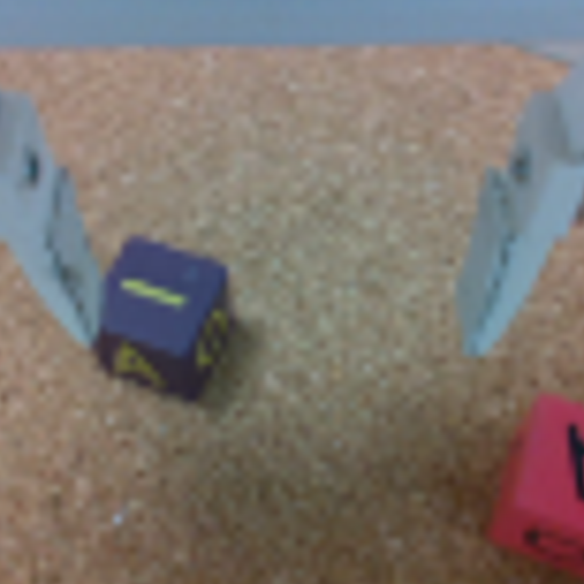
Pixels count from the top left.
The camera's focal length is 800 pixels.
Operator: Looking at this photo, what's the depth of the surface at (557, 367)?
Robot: Its depth is about 271 mm.
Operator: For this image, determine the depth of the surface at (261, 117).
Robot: Somewhere near 326 mm.
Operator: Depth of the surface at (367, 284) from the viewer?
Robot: It's 287 mm away.
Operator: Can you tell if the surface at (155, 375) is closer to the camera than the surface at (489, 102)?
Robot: Yes.
